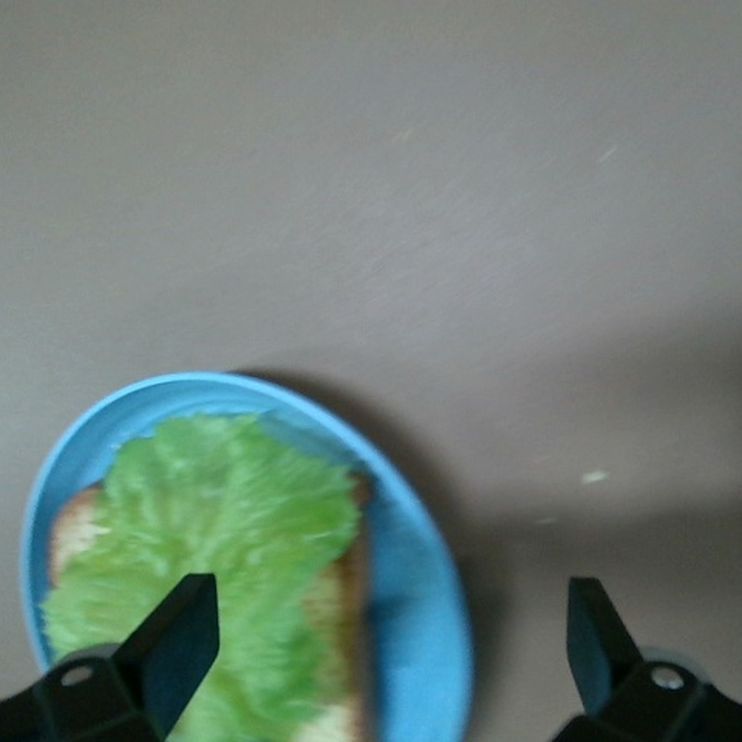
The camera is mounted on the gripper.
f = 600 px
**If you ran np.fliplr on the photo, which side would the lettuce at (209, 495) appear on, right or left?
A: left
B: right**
B

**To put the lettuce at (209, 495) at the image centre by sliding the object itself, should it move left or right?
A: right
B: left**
A

